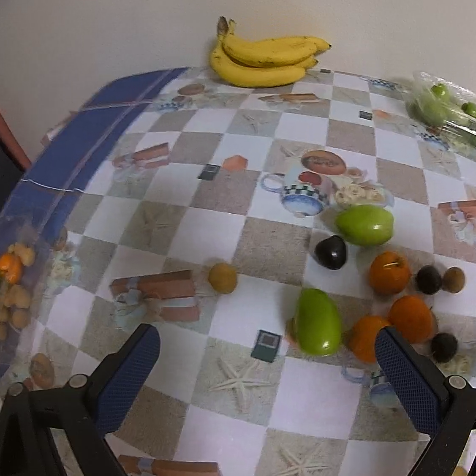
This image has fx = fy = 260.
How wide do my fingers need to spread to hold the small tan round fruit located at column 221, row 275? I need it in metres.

0.024 m.

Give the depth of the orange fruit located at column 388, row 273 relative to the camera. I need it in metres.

0.190 m.

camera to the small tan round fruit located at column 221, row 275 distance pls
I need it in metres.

0.206 m.

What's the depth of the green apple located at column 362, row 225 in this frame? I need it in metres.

0.210 m.

